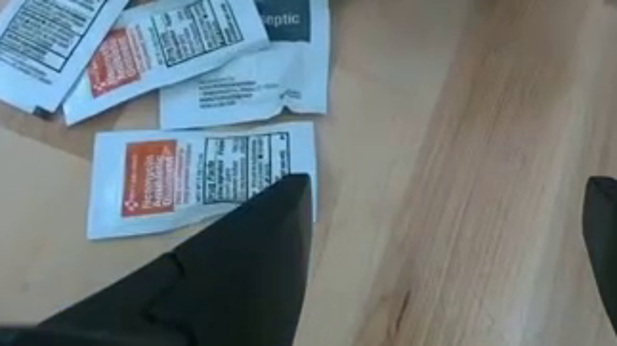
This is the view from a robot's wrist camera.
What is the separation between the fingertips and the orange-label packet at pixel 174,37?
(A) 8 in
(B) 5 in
B
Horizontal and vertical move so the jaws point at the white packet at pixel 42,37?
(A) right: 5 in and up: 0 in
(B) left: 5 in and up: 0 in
B
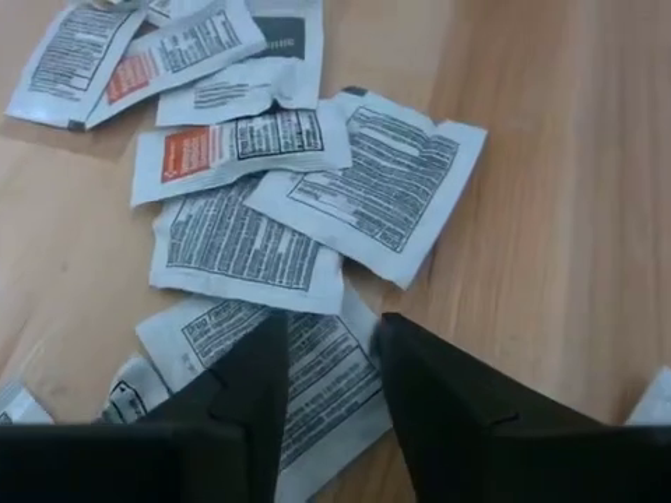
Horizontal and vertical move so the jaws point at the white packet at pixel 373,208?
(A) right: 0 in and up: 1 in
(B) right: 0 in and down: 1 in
A
